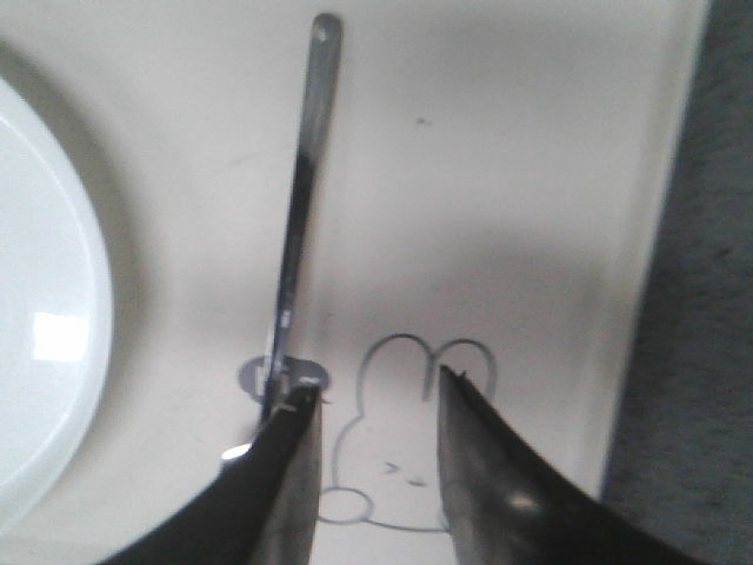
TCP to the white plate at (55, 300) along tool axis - 3.2 in.
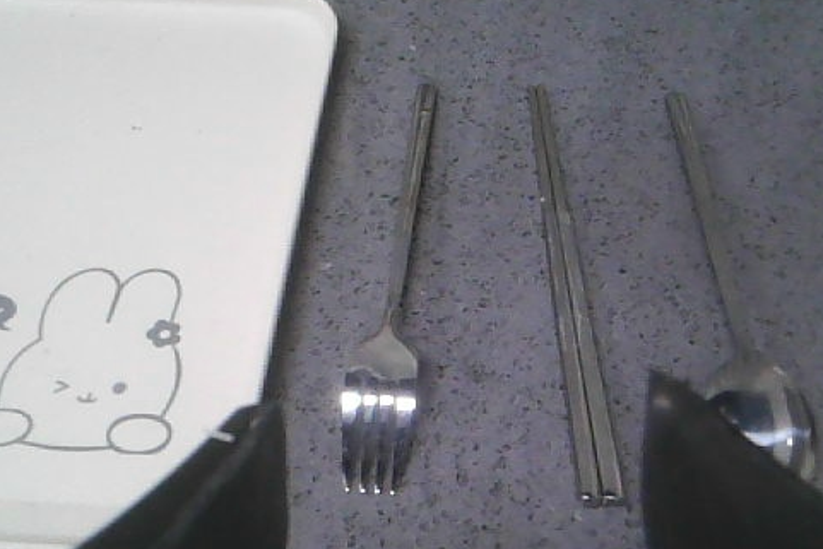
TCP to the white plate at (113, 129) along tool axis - 10.0 in.
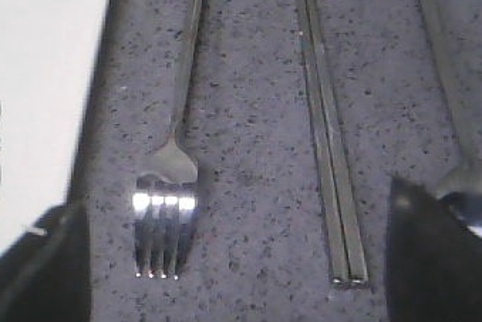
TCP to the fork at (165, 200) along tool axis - 5.8 in.
